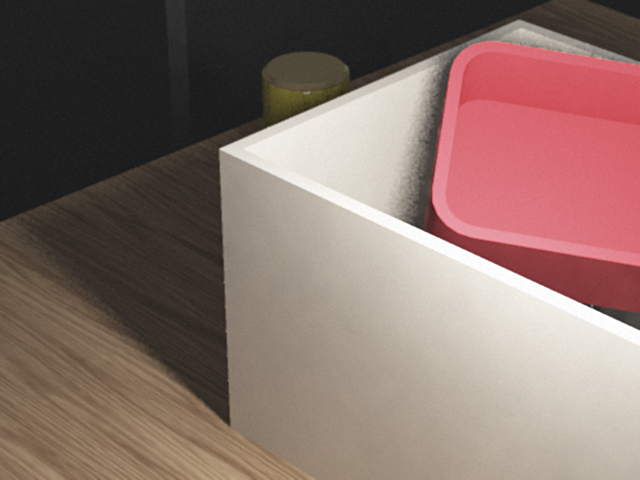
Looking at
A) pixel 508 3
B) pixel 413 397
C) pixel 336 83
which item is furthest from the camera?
pixel 508 3

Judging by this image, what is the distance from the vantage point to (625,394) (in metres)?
1.05

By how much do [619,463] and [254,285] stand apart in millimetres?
302

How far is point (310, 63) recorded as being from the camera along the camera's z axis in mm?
1631

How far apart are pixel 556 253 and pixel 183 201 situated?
54.9cm

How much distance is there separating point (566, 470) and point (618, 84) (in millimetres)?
275

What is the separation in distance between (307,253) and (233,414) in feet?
0.59

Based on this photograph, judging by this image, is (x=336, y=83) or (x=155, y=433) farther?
(x=336, y=83)

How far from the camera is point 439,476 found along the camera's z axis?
1.20 metres

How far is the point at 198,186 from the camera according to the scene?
1.67 metres

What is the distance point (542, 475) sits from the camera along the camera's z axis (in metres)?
1.13

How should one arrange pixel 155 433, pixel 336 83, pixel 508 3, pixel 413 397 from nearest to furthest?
pixel 413 397, pixel 155 433, pixel 336 83, pixel 508 3

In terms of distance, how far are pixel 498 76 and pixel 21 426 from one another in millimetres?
418

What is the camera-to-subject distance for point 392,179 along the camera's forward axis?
53.84 inches

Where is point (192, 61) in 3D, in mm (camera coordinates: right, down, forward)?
(-213, -299, 3208)

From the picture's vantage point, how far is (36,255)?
1.57m

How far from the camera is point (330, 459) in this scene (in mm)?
1278

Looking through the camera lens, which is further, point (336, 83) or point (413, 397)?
point (336, 83)

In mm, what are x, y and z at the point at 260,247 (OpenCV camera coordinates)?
(-39, 5, 1251)

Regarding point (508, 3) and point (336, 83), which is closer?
point (336, 83)

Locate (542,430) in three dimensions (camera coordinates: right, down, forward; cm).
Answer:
(12.9, 11.1, 111.5)

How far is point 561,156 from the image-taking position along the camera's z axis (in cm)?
126.7

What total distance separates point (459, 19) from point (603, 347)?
3157 mm
